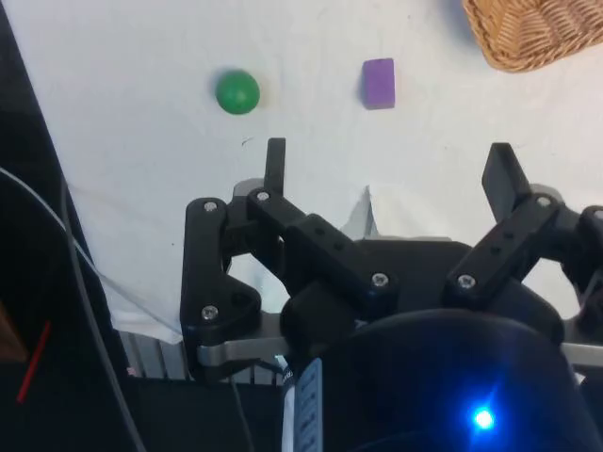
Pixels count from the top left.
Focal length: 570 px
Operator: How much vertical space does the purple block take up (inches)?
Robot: 1.2 in.
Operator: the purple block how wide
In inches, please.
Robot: 1.1 in.
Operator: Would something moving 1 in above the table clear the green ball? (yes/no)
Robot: No.
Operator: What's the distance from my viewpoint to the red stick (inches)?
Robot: 44.2 in.
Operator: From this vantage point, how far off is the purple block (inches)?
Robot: 22.0 in.
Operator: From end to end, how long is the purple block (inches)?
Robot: 1.8 in.
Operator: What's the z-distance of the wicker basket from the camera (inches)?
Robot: 19.2 in.
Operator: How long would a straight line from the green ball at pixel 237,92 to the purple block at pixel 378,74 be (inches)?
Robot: 5.4 in.
